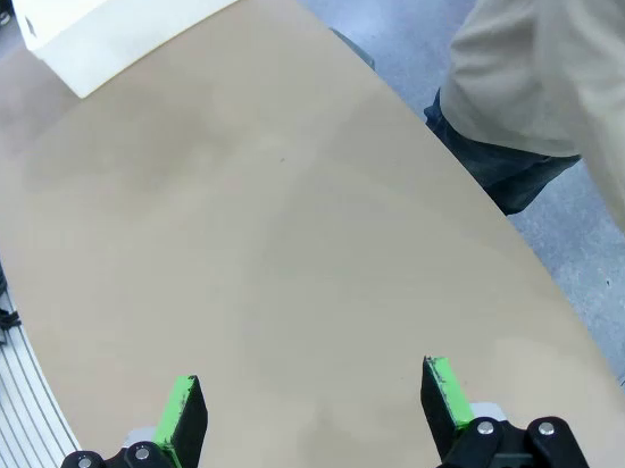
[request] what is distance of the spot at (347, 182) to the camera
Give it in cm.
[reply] ~49.5cm.
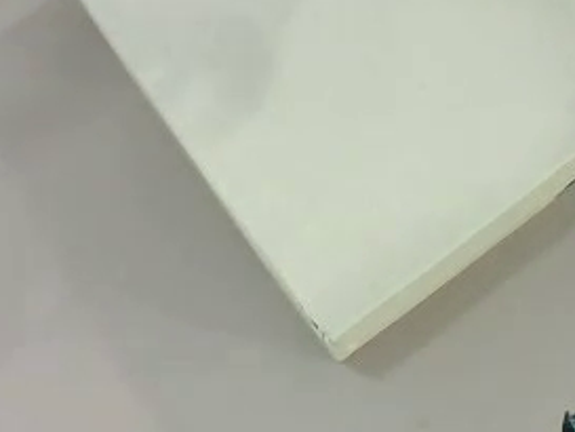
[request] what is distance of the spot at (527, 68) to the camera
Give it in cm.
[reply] ~35.4cm.
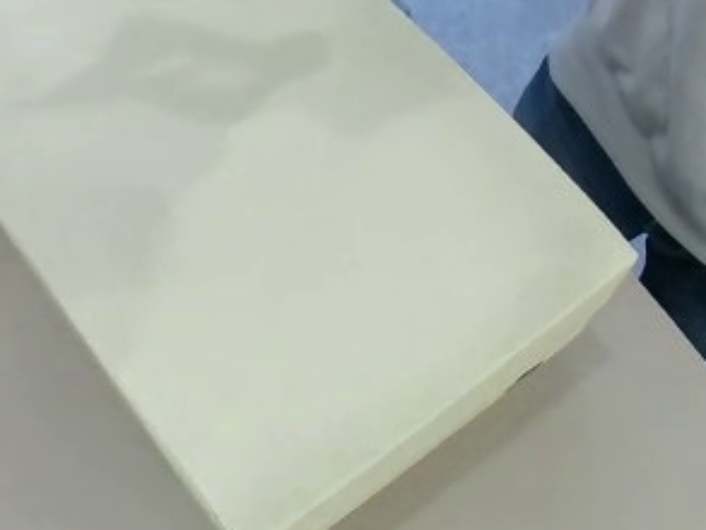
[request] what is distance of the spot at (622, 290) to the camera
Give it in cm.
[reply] ~50.2cm.
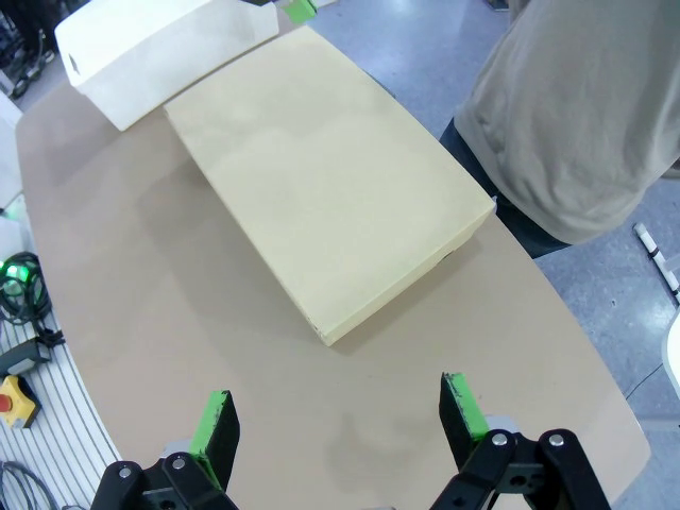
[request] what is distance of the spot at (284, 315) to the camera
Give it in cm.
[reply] ~46.0cm.
